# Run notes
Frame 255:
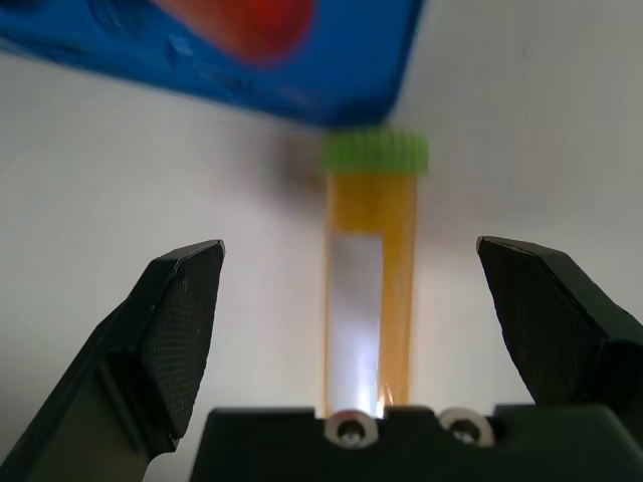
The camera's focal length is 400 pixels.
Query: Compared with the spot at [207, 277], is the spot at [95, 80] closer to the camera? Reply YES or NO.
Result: NO.
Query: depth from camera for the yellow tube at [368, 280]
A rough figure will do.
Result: 127 millimeters.
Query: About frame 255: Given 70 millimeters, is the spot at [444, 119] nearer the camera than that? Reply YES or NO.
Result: NO.
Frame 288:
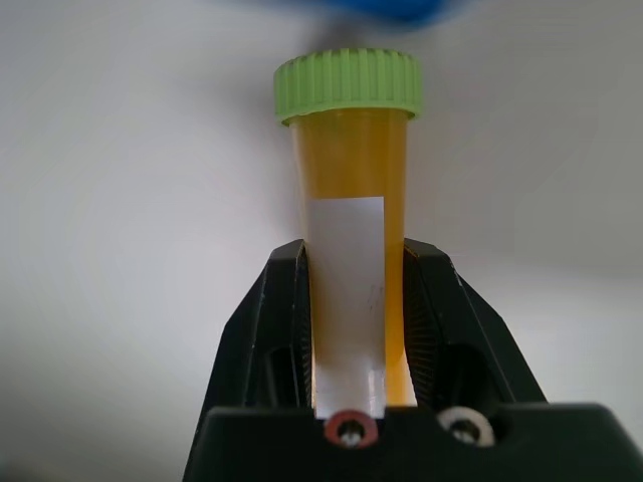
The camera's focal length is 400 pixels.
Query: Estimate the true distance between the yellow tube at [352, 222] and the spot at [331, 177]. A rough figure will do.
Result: 10 millimeters.
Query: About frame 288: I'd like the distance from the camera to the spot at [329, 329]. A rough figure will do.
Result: 90 millimeters.
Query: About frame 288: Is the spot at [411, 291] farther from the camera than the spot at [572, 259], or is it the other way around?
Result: The spot at [572, 259].
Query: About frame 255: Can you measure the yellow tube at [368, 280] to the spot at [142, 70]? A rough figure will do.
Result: 114 millimeters.
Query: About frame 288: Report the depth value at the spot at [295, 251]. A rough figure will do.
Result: 89 millimeters.
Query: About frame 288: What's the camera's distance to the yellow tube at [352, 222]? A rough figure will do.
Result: 81 millimeters.
